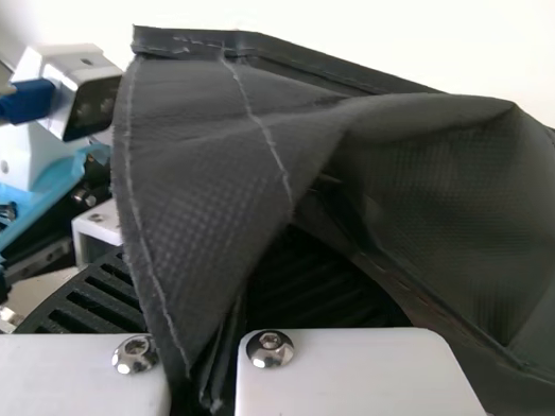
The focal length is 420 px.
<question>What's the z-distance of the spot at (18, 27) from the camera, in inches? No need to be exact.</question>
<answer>about 48 inches</answer>
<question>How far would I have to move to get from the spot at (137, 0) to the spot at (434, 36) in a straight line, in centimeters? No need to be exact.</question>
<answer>about 63 centimeters</answer>
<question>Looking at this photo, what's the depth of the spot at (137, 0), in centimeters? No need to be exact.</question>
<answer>about 86 centimeters</answer>
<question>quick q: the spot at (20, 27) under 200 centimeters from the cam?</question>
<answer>yes</answer>
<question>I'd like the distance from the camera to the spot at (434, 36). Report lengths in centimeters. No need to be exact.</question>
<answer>about 56 centimeters</answer>
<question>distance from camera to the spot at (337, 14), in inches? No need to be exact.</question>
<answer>about 25 inches</answer>
